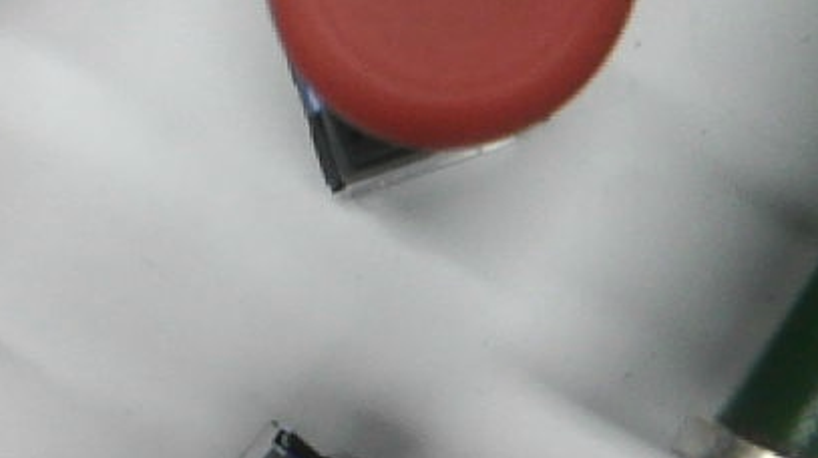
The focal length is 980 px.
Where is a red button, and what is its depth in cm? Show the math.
Pixel: (443, 23)
Opposite edges: (278, 25), (622, 25)
Size in the image = 622 − 278 = 344 px
Physical size ≈ 3.5 cm
Depth = focal length × physical size / size in the image = 980 × 3.5 / 344 = 10.0 cm
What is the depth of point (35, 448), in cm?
18.5
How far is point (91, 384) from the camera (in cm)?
18.3
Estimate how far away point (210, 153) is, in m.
0.18
